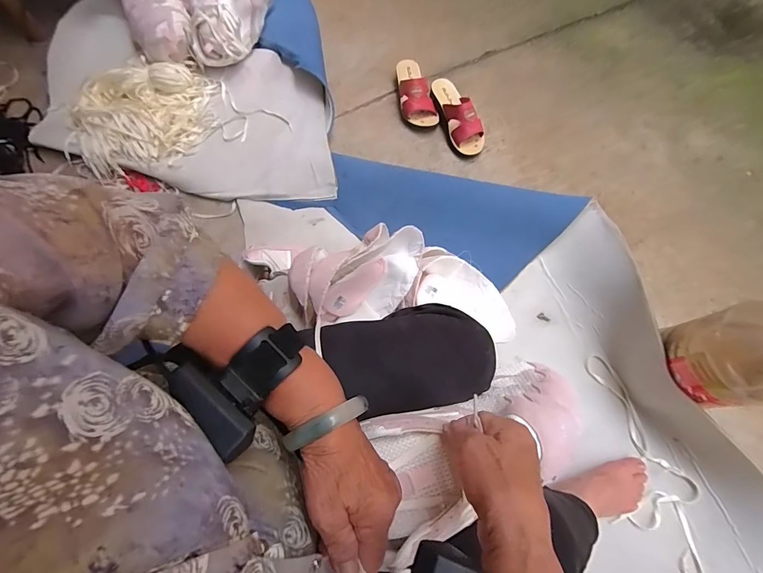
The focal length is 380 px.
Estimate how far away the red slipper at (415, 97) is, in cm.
98.3
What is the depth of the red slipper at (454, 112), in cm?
95.3
